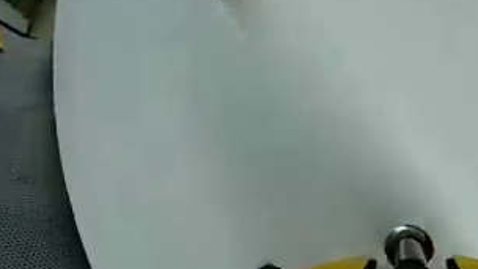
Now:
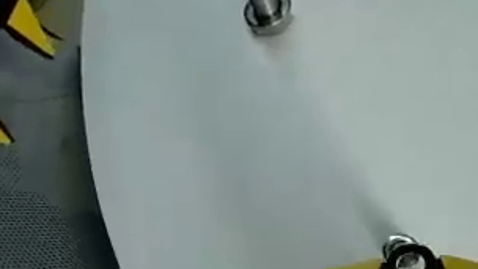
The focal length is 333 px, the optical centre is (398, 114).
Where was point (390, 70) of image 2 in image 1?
[383, 11]
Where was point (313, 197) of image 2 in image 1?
[290, 180]
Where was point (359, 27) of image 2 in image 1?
out of view
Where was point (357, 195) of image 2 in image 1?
[346, 175]
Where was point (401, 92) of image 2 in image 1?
[398, 36]
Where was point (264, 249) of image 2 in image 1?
[236, 249]
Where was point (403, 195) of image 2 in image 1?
[406, 172]
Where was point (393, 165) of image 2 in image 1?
[392, 132]
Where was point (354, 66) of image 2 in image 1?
[337, 11]
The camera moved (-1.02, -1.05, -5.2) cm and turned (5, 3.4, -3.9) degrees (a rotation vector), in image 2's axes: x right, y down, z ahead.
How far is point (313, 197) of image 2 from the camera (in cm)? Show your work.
In image 1: (290, 180)
Lens distortion: too large to triangulate
Depth ≈ 19.4 cm
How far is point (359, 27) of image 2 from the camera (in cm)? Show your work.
In image 1: out of view, so can't triangulate
Depth ≈ 24.2 cm
